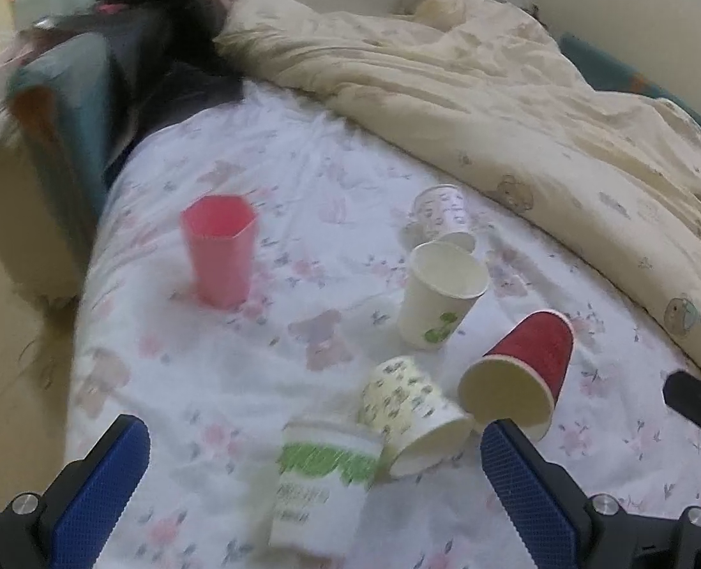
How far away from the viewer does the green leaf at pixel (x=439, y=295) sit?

307 millimetres

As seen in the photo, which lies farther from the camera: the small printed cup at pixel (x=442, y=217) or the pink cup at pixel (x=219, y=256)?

the small printed cup

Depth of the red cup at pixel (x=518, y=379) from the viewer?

270 millimetres

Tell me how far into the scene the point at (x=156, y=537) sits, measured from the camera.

203 millimetres

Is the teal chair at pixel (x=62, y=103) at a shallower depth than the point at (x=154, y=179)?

yes

